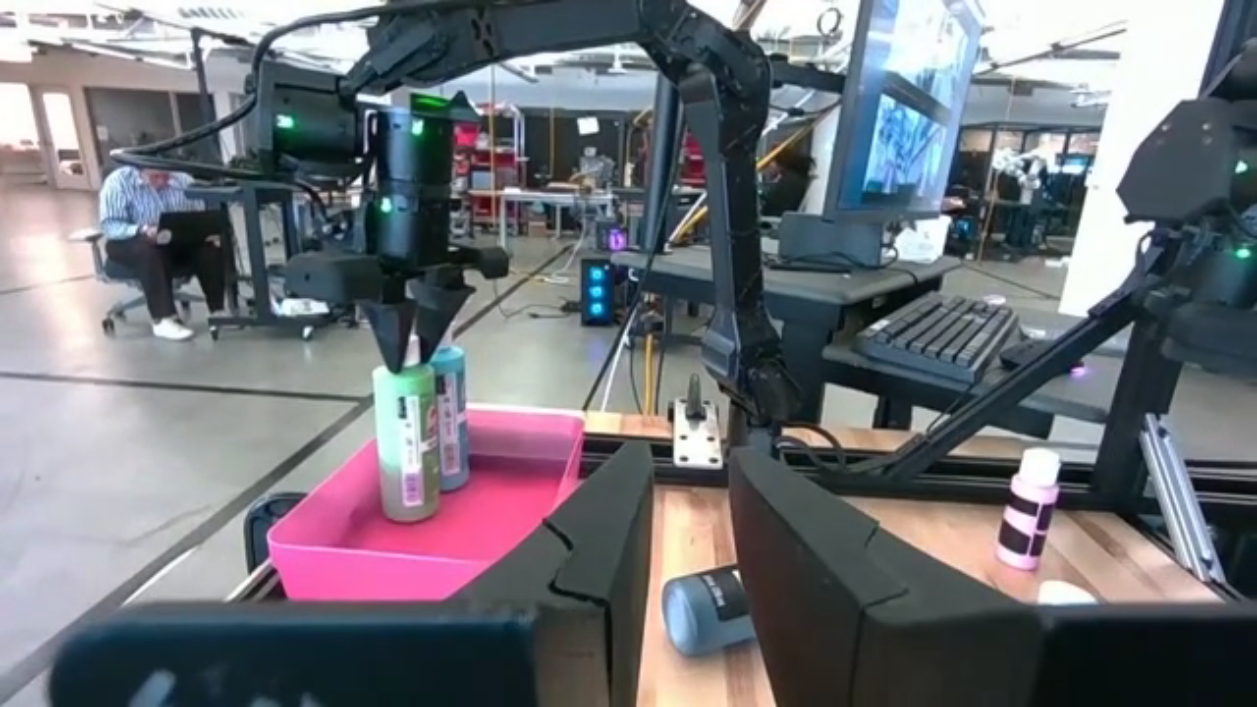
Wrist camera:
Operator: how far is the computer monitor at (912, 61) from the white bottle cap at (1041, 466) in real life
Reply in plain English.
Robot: As the crow flies, the white bottle cap at (1041, 466) to the computer monitor at (912, 61) is 66.0 centimetres.
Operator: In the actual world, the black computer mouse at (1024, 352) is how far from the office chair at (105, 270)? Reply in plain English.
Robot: The segment joining the black computer mouse at (1024, 352) and the office chair at (105, 270) has a length of 444.2 centimetres.
